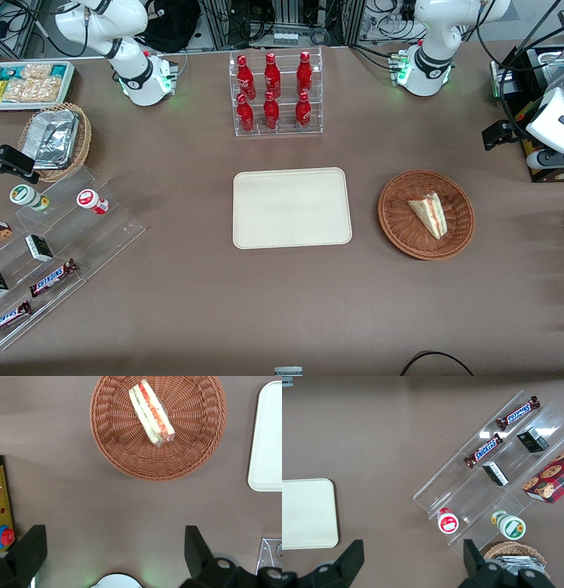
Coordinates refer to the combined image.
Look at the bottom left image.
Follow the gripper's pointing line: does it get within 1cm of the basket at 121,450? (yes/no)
no
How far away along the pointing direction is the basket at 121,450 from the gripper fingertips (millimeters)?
410mm
